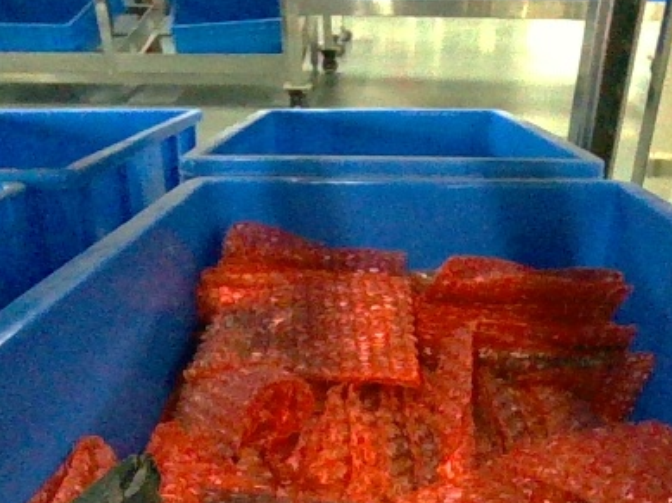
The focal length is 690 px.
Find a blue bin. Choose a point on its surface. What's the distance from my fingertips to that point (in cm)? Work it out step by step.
Where the fingertips would meet: pixel (431, 475), depth ≈ 10.1 cm
Blue bin: pixel (325, 140), depth ≈ 99.3 cm
Ahead = object depth - fingertip depth = 99.3 - 10.1 = 89.2 cm
Right of the fingertips ≈ -7.3 cm
Down from the fingertips ≈ -27.8 cm
Straight-line distance = sqrt(ahead^2 + right^2 + down^2) = sqrt(89.2^2 + (-7.3)^2 + (-27.8)^2) = 93.7 cm
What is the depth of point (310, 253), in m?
0.52
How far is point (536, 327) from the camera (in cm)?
46.1
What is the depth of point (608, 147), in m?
0.83
